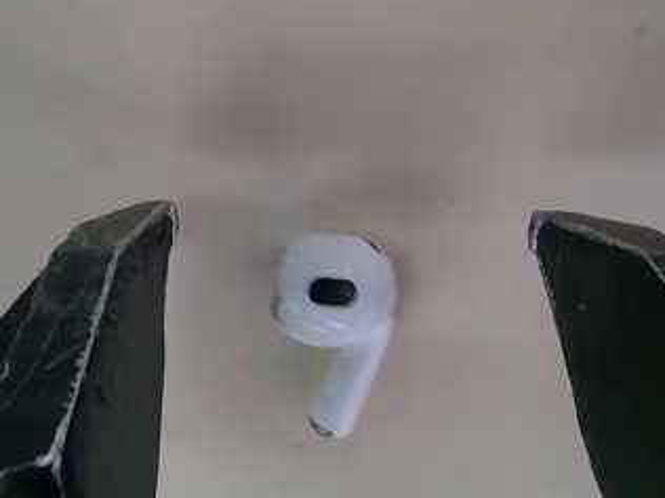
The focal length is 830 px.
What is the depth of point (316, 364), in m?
0.112
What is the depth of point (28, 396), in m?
0.064
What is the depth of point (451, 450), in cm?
11.3
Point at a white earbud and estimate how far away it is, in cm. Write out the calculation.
Pixel: (333, 282)
Endpoints: (283, 329), (388, 342)
Span in the image = sqrt((388 - 283)**2 + (342 - 329)**2) = 106 px
Physical span ~ 1.4 cm
Depth = focal length * physical span / span in the image = 830 * 1.4 / 106 = 11.0 cm
